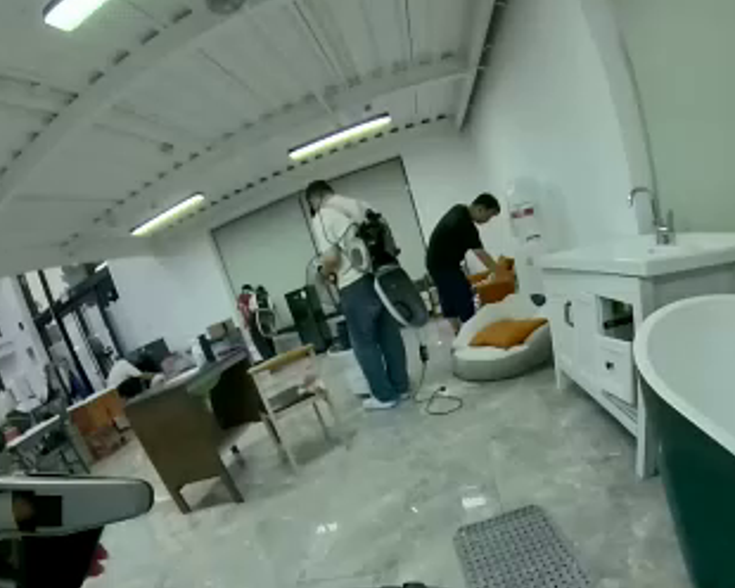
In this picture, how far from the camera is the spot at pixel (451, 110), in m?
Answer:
5.333m
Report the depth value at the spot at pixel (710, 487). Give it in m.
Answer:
0.397m
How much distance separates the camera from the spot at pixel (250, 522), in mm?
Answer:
1495mm
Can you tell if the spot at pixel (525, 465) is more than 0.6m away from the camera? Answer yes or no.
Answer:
yes
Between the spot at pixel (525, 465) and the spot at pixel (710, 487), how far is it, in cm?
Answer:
99.7cm
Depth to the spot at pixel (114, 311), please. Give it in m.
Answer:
6.398m
